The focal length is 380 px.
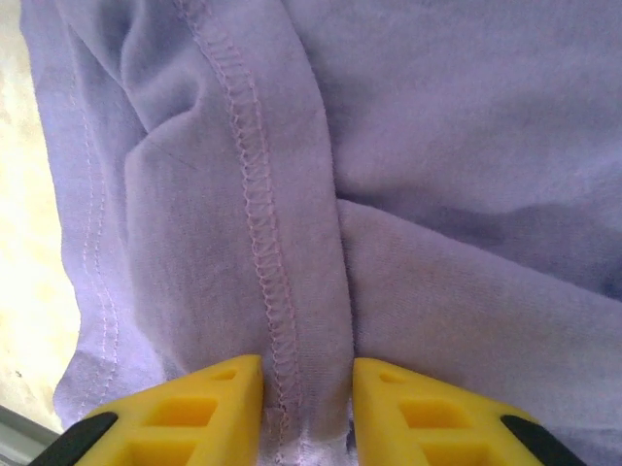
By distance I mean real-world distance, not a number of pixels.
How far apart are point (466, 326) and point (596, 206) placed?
0.114ft

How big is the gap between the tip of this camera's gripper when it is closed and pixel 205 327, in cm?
2.8

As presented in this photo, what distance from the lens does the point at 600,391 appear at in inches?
3.01

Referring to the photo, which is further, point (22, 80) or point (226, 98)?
point (22, 80)

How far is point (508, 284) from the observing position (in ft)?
0.254

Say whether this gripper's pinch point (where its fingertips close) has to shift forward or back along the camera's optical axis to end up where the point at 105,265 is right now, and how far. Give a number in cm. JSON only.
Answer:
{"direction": "forward", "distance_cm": 3.9}

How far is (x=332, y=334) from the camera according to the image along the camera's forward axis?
89 millimetres

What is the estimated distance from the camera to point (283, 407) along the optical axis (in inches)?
3.63

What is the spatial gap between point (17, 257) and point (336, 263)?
15.8 cm

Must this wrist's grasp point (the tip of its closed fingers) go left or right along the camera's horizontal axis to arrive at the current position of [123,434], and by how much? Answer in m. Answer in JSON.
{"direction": "left", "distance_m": 0.029}

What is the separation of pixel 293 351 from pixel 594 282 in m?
0.066

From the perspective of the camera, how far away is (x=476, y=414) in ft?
0.214

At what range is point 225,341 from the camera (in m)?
0.095

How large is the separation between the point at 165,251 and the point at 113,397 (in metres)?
0.085

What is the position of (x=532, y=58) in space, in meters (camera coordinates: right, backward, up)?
(0.043, -0.072, 0.034)

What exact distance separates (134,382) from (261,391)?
78 millimetres

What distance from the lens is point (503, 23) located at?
7.3cm

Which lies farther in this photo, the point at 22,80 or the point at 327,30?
the point at 22,80

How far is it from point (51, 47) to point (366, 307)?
12.9cm

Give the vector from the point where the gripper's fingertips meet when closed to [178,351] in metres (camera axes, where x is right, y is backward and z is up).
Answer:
(-0.034, -0.007, 0.004)

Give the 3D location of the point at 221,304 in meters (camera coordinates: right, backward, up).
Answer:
(-0.020, -0.093, -0.017)

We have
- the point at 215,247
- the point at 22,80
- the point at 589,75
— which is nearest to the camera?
the point at 589,75

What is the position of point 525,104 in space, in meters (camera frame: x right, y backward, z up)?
(0.043, -0.074, 0.026)

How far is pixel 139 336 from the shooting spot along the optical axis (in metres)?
0.140

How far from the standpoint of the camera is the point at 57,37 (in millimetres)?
120

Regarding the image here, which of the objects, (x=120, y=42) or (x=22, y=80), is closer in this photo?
(x=120, y=42)

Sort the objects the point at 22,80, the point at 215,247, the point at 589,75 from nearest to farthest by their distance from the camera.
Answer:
the point at 589,75 < the point at 215,247 < the point at 22,80
